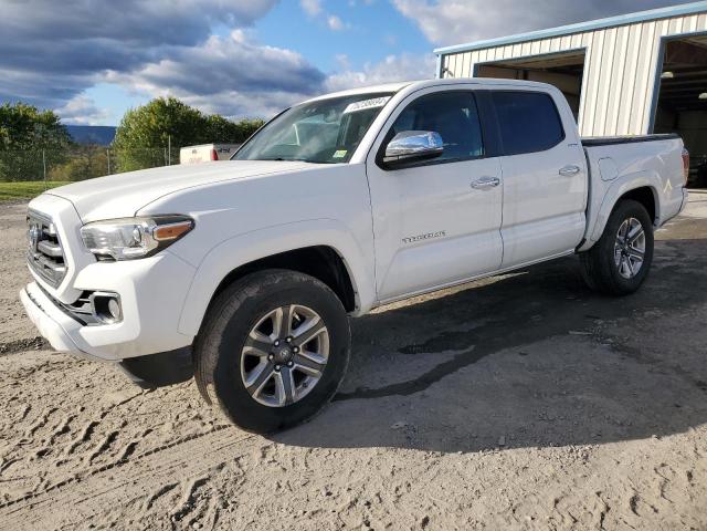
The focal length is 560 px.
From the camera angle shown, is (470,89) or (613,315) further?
(613,315)

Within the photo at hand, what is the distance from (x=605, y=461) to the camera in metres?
2.77

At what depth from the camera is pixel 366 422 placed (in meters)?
3.19

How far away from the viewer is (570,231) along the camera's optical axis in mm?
4680

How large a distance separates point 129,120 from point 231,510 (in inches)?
1399

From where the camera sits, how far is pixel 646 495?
2.52 metres

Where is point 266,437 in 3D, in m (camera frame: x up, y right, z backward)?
(-0.95, -0.48, -3.07)

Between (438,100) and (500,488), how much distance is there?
2.57 metres

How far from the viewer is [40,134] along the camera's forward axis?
34156mm

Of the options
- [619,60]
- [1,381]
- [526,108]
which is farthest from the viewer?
[619,60]

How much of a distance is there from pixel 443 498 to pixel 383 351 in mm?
1767

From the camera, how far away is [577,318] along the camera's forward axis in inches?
193

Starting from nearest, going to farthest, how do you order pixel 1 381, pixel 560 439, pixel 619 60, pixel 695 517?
pixel 695 517, pixel 560 439, pixel 1 381, pixel 619 60

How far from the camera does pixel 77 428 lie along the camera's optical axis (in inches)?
124

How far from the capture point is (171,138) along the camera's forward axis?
1289 inches

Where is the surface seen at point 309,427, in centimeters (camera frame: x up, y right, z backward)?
(-92, -25, -315)

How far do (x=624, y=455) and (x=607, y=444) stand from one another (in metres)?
0.11

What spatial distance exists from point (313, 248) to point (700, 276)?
17.1 ft

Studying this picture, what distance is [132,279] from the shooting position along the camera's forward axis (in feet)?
8.32

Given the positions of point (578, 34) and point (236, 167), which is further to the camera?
point (578, 34)

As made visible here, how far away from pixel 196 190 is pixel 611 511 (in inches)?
95.2

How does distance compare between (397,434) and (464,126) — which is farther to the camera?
(464,126)

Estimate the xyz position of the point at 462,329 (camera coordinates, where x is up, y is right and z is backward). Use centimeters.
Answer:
(-54, 92, -469)
